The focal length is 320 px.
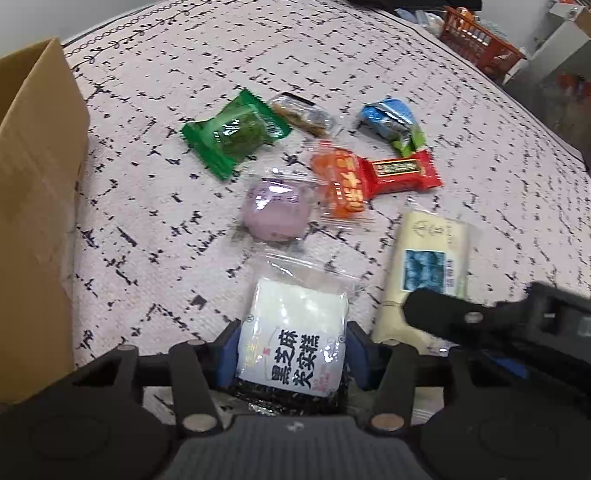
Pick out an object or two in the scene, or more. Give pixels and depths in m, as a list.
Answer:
- patterned bed (146, 205): 0.188 m
- white sesame-cake packet (294, 339): 0.133 m
- cardboard box (25, 205): 0.103 m

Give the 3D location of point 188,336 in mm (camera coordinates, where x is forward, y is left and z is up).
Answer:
(154, 55, -49)

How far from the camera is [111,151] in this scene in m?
0.20

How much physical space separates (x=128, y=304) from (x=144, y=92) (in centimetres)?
18.8

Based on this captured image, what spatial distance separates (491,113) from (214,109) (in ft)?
1.10

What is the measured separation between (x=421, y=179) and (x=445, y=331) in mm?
151

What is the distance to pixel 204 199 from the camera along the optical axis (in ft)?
0.65

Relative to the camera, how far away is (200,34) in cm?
29.6

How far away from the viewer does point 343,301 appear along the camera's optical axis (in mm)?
143

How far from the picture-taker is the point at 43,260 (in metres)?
0.12

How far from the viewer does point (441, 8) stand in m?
0.48

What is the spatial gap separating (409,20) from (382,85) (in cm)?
27.5

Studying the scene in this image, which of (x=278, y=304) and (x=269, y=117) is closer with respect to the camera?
(x=278, y=304)

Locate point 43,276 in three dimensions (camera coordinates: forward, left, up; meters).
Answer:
(0.113, 0.116, -0.015)

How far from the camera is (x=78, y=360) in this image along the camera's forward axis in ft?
0.44

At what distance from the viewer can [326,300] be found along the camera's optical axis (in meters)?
0.14

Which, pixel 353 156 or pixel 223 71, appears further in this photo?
pixel 223 71

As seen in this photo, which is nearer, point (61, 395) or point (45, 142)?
point (61, 395)
